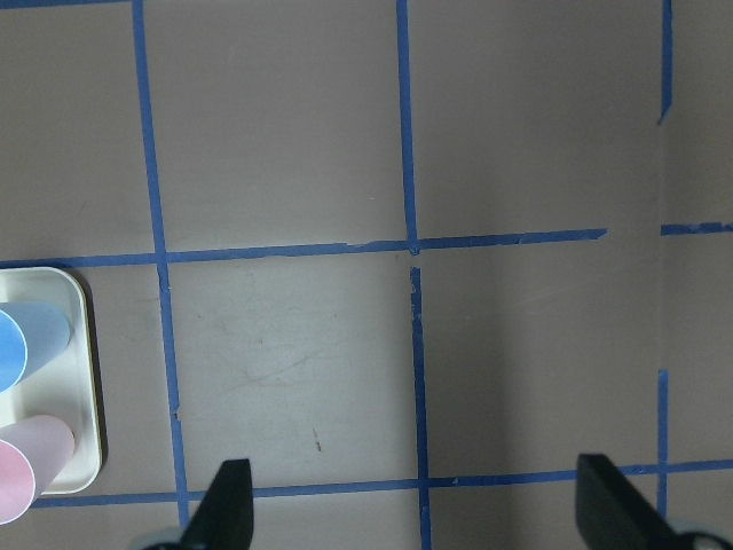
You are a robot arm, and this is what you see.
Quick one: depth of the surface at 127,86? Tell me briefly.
Depth: 478 mm.

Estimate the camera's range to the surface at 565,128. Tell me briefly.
About 492 mm.

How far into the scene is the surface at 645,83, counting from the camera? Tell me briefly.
Looks like 487 mm.

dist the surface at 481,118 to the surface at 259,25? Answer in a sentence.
It comes to 215 mm.

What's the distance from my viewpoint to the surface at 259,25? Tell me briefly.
Looks like 473 mm.

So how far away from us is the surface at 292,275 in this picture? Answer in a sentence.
That's 505 mm.

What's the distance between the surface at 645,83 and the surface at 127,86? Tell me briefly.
About 468 mm, straight-line.

